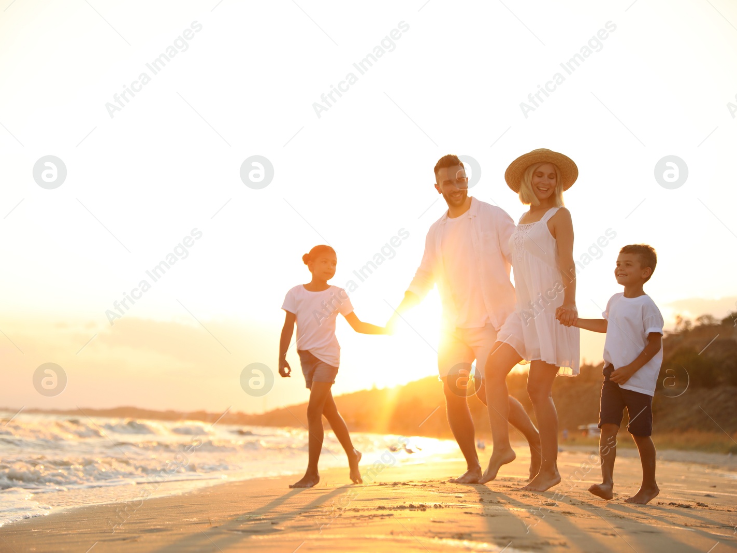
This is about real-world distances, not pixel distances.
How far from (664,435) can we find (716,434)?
254 cm

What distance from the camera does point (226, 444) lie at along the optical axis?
55.6 ft

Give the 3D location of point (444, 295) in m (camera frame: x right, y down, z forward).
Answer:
(0.61, 0.15, 4.92)

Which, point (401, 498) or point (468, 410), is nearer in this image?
point (401, 498)

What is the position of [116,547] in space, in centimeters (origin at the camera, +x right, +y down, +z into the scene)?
(-111, 119, 269)

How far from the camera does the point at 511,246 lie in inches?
178

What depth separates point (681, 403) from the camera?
27.9 meters

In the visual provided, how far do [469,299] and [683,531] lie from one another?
2.24 meters

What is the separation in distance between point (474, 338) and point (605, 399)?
1.01 metres

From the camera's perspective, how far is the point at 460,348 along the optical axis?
4.70 meters

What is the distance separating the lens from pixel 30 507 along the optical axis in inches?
193

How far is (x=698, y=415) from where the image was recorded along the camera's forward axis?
25.3 m

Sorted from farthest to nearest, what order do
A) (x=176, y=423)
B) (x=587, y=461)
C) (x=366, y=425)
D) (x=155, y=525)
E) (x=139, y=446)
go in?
(x=366, y=425)
(x=176, y=423)
(x=139, y=446)
(x=587, y=461)
(x=155, y=525)

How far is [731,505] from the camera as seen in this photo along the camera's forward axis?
435 centimetres

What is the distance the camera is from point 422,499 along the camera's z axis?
347cm

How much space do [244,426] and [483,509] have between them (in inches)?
2282

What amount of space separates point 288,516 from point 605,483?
2.17 m

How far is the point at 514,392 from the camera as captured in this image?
45886 millimetres

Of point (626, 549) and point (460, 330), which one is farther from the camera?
point (460, 330)

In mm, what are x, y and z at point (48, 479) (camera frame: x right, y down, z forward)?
(-3886, 2466, 7386)

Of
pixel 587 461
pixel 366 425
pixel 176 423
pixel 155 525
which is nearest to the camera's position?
pixel 155 525

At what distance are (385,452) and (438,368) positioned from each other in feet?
33.3

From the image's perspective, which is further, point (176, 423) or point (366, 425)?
point (366, 425)
